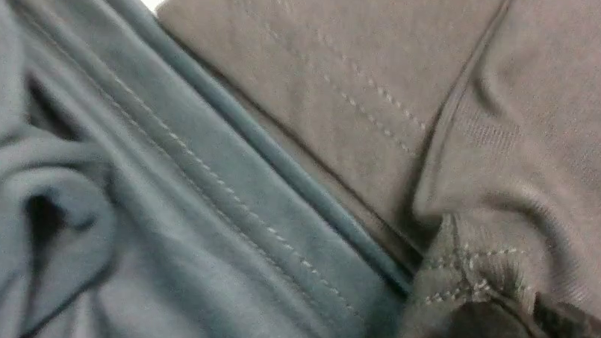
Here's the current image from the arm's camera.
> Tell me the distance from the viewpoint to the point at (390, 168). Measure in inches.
Depth: 6 inches.
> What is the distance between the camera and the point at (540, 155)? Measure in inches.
Around 6 inches.
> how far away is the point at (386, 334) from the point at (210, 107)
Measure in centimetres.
approx 7 centimetres
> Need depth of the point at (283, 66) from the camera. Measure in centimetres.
Its depth is about 16 centimetres.
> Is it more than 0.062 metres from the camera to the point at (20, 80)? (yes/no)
yes
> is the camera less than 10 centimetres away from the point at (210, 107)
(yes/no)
no
